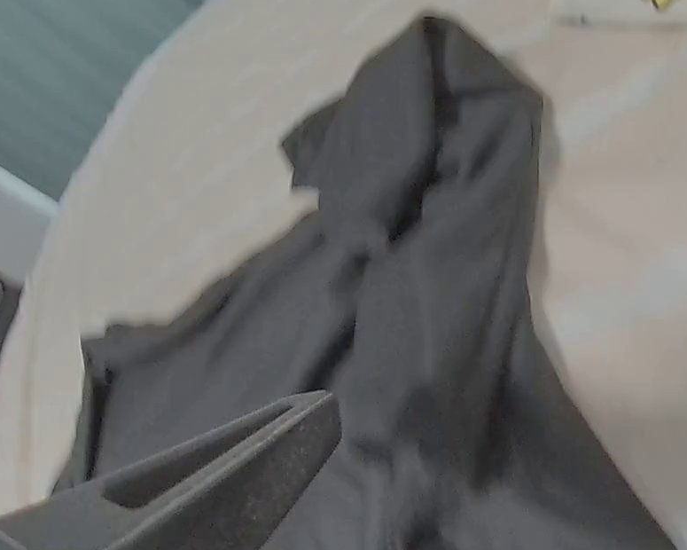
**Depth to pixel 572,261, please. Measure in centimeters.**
About 14.1 cm from the camera.

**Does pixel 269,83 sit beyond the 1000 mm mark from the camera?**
No

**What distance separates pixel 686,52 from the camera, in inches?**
5.0 in from the camera.

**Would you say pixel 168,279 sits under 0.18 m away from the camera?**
No

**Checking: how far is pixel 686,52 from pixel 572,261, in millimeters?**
Approximately 96 mm.

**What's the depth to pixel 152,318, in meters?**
0.384 m.

